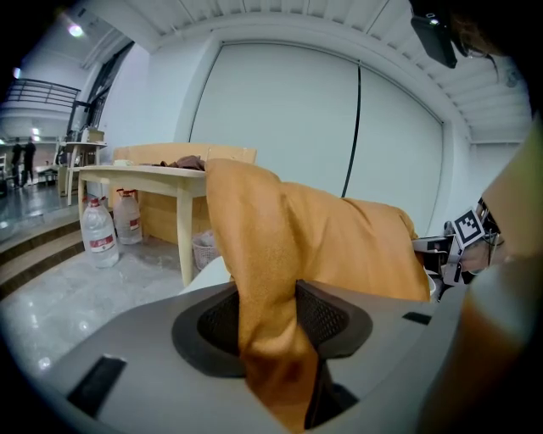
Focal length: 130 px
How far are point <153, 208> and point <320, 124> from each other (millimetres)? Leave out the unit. 1921
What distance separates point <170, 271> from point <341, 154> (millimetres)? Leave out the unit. 1854
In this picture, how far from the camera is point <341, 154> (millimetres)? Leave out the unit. 1113
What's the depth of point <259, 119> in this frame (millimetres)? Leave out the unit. 1089
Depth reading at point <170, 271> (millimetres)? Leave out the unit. 804
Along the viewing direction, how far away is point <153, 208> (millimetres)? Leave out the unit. 1076
